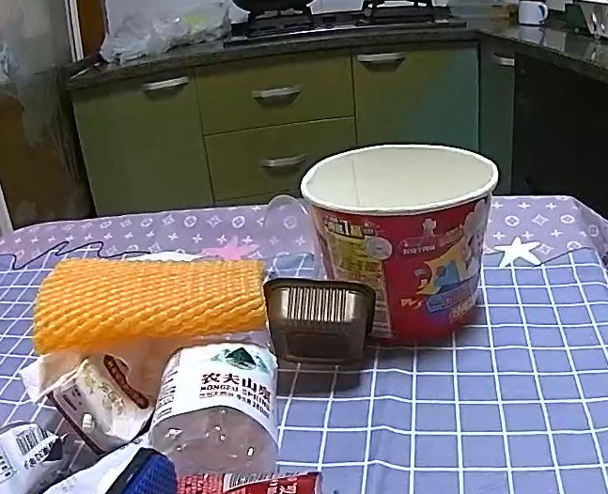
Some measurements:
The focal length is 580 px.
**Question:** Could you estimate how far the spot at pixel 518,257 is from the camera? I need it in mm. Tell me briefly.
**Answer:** Roughly 471 millimetres from the viewpoint.

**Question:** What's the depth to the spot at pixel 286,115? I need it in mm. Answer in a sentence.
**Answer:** That's 1735 millimetres.

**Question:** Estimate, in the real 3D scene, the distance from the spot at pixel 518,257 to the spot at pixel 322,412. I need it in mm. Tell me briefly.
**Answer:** Around 235 millimetres.

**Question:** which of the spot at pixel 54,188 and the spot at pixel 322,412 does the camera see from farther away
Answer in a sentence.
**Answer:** It would be the spot at pixel 54,188.

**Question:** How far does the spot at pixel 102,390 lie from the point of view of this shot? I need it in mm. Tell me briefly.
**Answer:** Maybe 310 millimetres.

